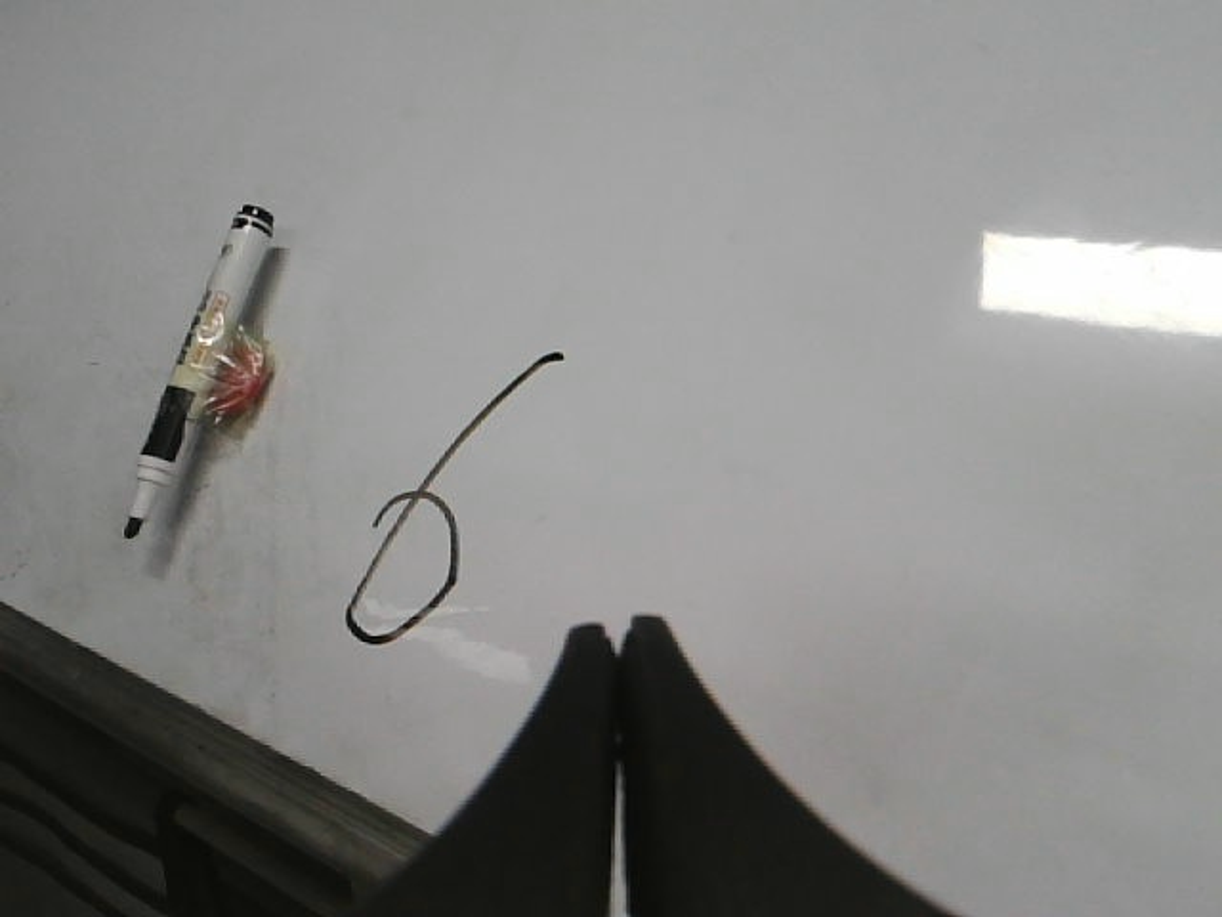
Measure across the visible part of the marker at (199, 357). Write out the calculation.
Actual size ≈ 14.4 cm
Edge pixels: (127, 538), (261, 206)
Size in pixels = √((261 − 127)² + (538 − 206)²) = 358 px
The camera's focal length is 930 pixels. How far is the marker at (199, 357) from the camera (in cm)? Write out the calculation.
Distance = focal length × actual size ÷ size in pixels = 930 × 14.4 ÷ 358 = 37.4 cm
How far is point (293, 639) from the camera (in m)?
0.333
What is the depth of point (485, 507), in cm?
31.7
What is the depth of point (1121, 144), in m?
0.273
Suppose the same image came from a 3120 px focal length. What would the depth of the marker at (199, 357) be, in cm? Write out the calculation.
Distance = focal length × actual size ÷ size in pixels = 3120 × 14.4 ÷ 358 = 125.5 cm
